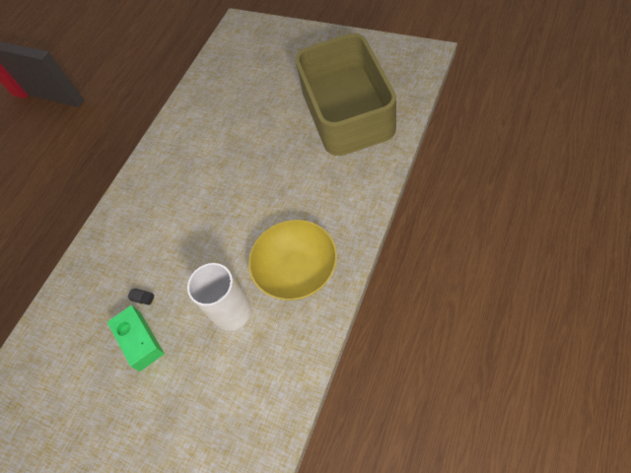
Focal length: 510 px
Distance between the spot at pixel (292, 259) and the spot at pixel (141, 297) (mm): 297
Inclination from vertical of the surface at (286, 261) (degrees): 90
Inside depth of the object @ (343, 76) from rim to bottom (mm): 89
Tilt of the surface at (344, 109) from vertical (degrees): 90
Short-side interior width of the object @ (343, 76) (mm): 147
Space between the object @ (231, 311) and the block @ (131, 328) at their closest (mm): 104
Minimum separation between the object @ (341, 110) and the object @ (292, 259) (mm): 193
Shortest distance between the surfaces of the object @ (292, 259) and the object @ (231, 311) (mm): 26
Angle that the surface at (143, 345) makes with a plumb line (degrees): 89
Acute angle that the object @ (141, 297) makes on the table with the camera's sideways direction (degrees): 18
